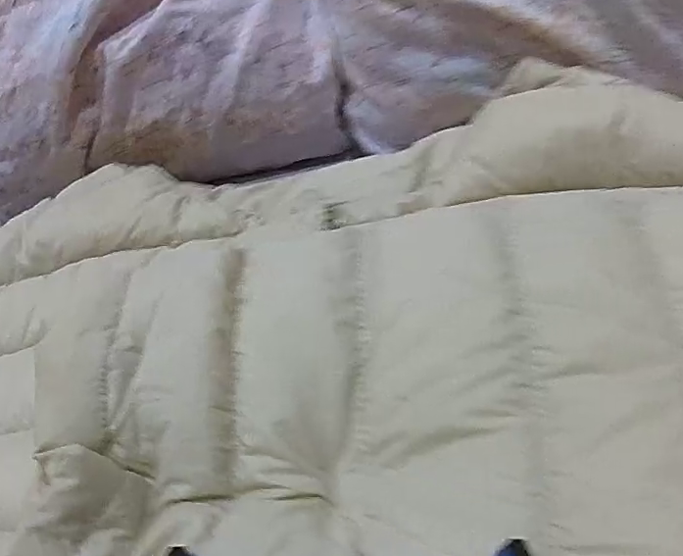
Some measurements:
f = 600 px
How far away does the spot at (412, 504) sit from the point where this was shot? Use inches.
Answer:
Approximately 6.0 inches.
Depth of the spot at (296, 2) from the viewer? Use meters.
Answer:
Estimated at 0.294 meters.
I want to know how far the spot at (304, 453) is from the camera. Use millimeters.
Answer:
About 172 millimeters from the camera.
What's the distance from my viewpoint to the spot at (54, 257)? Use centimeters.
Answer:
Looks like 27.3 centimeters.
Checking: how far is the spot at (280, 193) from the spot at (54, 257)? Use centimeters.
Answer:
11.6 centimeters or so.
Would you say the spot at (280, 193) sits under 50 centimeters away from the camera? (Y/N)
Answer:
Y
